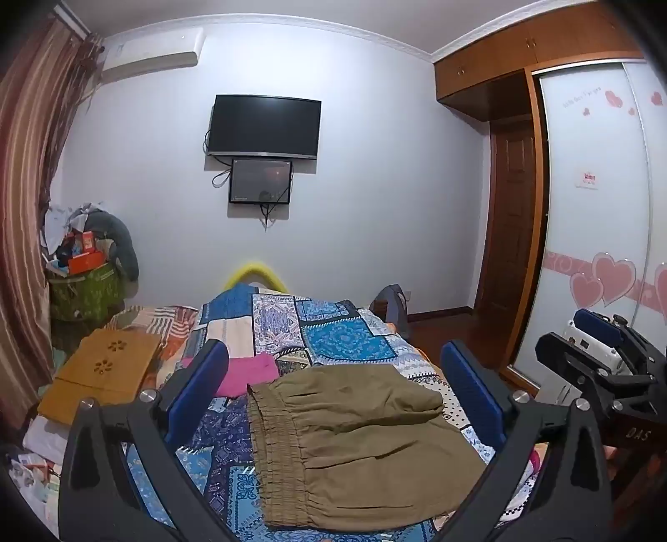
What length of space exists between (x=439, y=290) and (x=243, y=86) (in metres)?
2.387

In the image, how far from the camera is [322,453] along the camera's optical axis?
0.305m

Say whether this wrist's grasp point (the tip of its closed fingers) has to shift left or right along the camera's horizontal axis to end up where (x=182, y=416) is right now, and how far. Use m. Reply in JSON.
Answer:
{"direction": "left", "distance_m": 0.055}

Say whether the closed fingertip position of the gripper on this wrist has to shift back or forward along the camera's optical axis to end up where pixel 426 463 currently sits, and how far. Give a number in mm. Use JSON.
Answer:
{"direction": "forward", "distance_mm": 167}

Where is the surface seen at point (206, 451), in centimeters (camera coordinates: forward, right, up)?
(32.2, -22.7, -32.2)

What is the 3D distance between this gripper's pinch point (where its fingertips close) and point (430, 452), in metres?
0.368

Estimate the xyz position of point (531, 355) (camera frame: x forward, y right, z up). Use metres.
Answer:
(1.156, 1.197, -0.528)

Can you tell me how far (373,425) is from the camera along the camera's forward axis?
404 mm

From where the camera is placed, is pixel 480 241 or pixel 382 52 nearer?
pixel 382 52

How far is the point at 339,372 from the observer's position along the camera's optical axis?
56.8 centimetres

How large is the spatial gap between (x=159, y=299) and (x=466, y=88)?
2.852m

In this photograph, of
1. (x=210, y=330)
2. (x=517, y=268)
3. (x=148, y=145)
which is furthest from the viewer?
(x=517, y=268)

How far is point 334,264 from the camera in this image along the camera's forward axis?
1.885m

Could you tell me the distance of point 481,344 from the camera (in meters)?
1.833

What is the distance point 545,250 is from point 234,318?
5.298 feet

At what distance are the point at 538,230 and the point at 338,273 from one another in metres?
1.407

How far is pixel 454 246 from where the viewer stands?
7.278ft

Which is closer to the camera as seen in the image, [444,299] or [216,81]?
[216,81]

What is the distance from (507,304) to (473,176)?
1.275 meters

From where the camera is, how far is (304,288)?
1852 millimetres

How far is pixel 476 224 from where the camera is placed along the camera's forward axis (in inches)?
89.28

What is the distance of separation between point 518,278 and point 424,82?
1.960 meters

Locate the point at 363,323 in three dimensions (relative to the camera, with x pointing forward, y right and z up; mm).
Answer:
(903, 99, -198)

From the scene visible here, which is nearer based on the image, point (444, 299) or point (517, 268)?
point (517, 268)

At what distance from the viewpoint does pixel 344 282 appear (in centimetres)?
194.2

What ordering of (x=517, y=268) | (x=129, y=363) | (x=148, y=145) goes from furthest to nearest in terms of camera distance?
(x=517, y=268), (x=148, y=145), (x=129, y=363)

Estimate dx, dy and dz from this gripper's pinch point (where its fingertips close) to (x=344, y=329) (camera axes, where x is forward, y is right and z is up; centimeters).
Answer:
(74.3, 3.1, -17.8)
